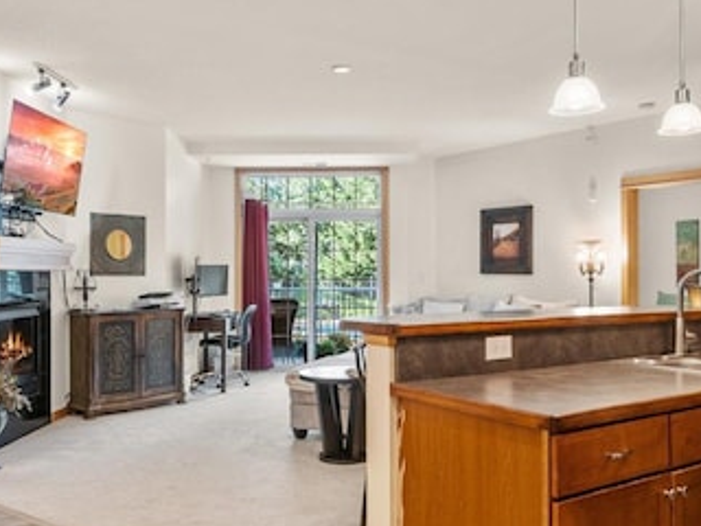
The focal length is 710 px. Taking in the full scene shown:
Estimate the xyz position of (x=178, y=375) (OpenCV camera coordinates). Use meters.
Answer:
(-1.66, 1.09, 6.73)

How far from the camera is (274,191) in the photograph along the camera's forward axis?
9.30 meters

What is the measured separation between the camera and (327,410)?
187 inches

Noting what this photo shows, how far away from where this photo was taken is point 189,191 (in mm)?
8084

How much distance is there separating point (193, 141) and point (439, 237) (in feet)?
10.5

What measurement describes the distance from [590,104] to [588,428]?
1419 mm

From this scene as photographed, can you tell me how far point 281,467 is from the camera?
179 inches

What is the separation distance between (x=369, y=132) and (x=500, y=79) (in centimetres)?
229

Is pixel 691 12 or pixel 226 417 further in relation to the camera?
pixel 226 417

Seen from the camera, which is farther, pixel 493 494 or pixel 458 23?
pixel 458 23

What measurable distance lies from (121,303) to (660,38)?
16.3 ft

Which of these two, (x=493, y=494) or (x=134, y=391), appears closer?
(x=493, y=494)

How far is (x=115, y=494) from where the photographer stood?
3967 millimetres

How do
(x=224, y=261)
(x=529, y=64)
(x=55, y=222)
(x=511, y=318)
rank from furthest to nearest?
1. (x=224, y=261)
2. (x=55, y=222)
3. (x=529, y=64)
4. (x=511, y=318)

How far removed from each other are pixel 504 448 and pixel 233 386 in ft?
20.4

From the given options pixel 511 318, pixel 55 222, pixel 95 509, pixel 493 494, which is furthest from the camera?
pixel 55 222

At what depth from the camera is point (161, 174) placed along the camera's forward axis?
274 inches

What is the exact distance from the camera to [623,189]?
6.84 m

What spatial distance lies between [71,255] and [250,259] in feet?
11.5

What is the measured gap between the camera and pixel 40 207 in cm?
525

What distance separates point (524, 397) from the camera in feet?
6.27

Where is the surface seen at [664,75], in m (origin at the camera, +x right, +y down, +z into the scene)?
(2.30, -1.37, 5.26)

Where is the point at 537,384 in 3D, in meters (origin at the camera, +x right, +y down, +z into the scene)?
(0.57, 0.37, 2.15)
